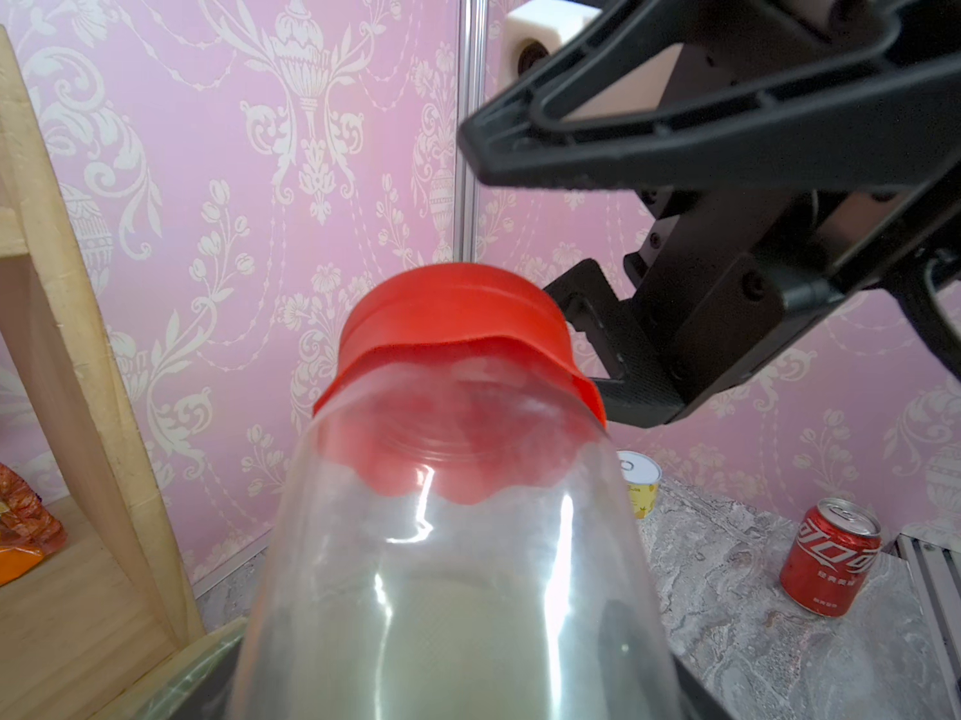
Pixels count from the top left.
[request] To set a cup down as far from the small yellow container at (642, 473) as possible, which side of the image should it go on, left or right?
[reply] left
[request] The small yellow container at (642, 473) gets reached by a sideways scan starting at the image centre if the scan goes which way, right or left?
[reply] right
